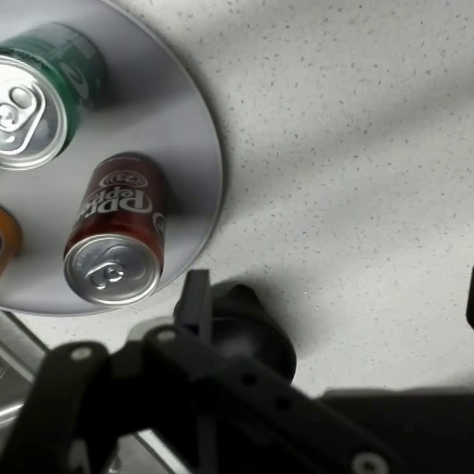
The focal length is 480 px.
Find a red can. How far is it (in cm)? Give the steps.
Location: (115, 242)
Edges: (78, 216), (163, 244)
Size in pixels = sqrt((163 - 78)^2 + (244 - 216)^2) = 89 px
Physical size ≈ 5.2 cm
Distance = focal length * physical size / size in pixels = 480 * 5.2 / 89 = 28.0 cm
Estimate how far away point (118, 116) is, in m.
0.331
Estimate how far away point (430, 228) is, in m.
0.406
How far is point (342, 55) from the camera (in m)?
0.323
